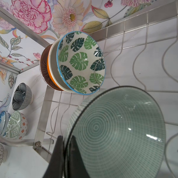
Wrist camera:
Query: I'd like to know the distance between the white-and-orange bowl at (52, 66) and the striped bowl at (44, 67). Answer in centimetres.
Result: 4.1 centimetres
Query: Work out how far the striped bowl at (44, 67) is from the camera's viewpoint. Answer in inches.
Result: 8.2 inches
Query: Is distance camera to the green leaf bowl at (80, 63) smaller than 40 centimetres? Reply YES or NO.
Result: YES
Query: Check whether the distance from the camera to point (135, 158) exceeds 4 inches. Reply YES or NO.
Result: YES
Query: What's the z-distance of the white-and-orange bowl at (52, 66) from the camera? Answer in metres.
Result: 0.182 metres
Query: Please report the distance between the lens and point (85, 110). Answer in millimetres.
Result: 79 millimetres
